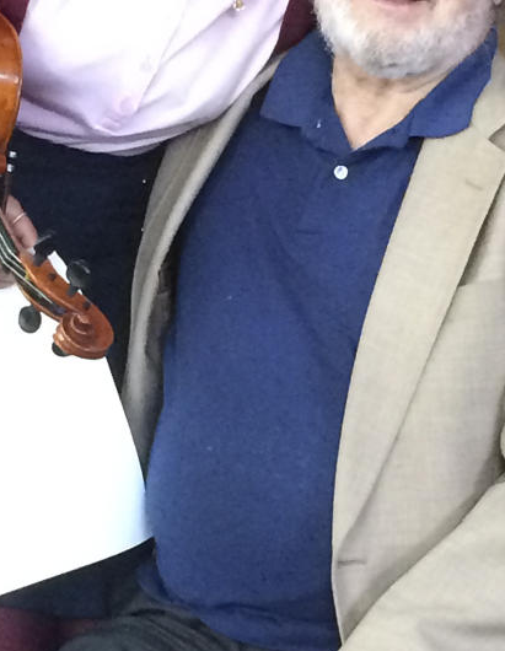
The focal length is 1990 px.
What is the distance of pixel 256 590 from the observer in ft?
5.83

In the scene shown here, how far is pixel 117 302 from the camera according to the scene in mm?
1968

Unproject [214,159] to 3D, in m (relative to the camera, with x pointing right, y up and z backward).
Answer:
(-0.04, 0.16, -1.86)

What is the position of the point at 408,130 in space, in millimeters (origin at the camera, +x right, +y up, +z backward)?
(140, 175, -1783)

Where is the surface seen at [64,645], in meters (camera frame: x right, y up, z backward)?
(-0.18, -0.30, -1.88)

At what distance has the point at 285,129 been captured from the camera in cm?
187

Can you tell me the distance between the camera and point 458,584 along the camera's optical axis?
1.66m

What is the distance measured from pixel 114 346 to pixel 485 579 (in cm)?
48

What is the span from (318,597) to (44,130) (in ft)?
1.73

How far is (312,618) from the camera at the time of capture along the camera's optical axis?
1779 mm

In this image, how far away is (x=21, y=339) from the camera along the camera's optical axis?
1839 mm

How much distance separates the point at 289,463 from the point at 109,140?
39 cm

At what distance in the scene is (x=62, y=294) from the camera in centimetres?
168

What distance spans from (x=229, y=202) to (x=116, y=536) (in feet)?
1.09

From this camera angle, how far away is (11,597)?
6.45 feet

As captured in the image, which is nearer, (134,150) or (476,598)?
(476,598)

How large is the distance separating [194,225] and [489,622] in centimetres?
48

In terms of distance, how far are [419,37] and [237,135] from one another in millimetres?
209

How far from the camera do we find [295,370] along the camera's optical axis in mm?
1768
